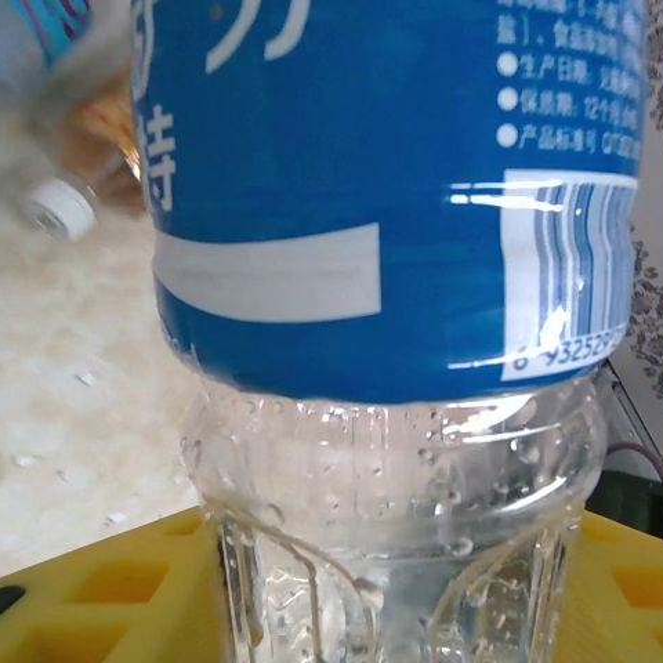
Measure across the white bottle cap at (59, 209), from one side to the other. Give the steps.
Real span ≈ 2.6 cm
Opposite edges: (43, 227), (77, 192)
Apparent span = √((77 - 43)² + (227 - 192)²) = 49 px
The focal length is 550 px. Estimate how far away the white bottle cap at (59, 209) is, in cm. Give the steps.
Depth = focal length × real span / apparent span = 550 × 2.6 / 49 = 29.2 cm
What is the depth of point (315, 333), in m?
0.060
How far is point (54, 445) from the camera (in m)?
0.282
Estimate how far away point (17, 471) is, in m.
0.269
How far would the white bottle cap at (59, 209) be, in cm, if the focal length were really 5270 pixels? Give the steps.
Depth = focal length × real span / apparent span = 5270 × 2.6 / 49 = 279.6 cm
